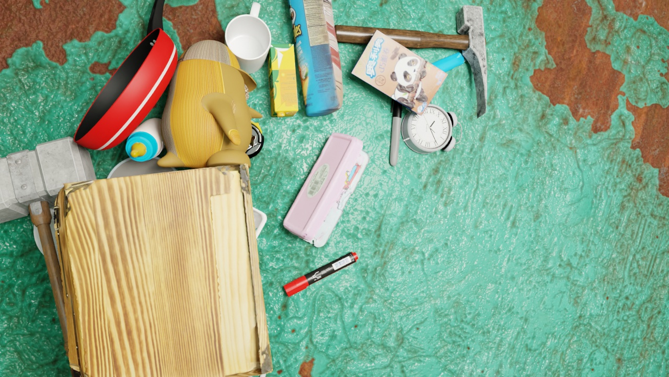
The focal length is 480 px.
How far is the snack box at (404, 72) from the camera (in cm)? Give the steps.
Edge pixels: (363, 50), (435, 94)
Actual size ≈ 15.1 cm
Size in the image = √((435 - 363)² + (94 - 50)²) = 84 px
Distance = focal length × actual size / size in the image = 480 × 15.1 / 84 = 86.3 cm
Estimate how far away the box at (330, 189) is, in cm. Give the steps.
Edge pixels: (356, 138), (300, 238)
Actual size ≈ 20.7 cm
Size in the image = √((356 - 300)² + (238 - 138)²) = 115 px
Distance = focal length × actual size / size in the image = 480 × 20.7 / 115 = 86.4 cm
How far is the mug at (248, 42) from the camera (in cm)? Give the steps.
Edge pixels: (233, 17), (262, 65)
Actual size ≈ 9.5 cm
Size in the image = √((262 - 233)² + (65 - 17)²) = 56 px
Distance = focal length × actual size / size in the image = 480 × 9.5 / 56 = 81.4 cm
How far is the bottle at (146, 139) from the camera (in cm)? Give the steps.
Edge pixels: (145, 121), (145, 161)
Actual size ≈ 6.3 cm
Size in the image = 161 - 121 = 40 px
Distance = focal length × actual size / size in the image = 480 × 6.3 / 40 = 75.6 cm
